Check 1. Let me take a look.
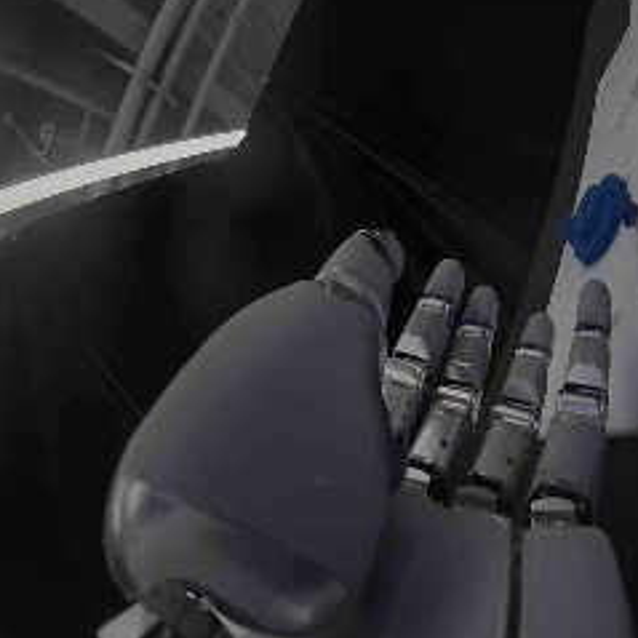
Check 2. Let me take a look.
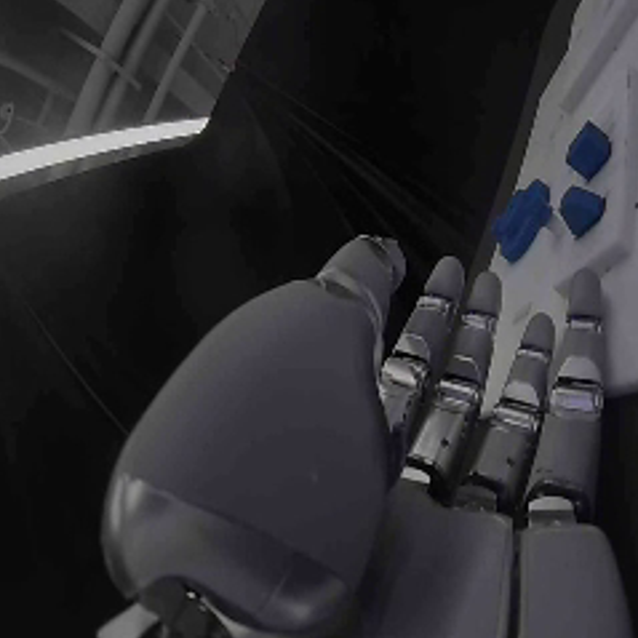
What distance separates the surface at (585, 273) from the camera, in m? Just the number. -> 0.11
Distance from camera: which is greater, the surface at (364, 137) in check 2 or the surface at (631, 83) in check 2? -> surface at (364, 137) in check 2
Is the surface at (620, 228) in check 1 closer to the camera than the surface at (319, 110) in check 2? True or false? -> true
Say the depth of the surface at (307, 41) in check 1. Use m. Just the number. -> 1.64
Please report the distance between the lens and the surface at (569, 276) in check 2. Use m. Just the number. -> 0.12
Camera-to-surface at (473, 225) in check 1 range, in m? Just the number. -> 1.34
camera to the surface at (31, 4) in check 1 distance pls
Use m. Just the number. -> 1.35
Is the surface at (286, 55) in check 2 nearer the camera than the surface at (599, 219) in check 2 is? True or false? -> false
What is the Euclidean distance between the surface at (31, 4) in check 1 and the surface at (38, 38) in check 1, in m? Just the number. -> 0.18
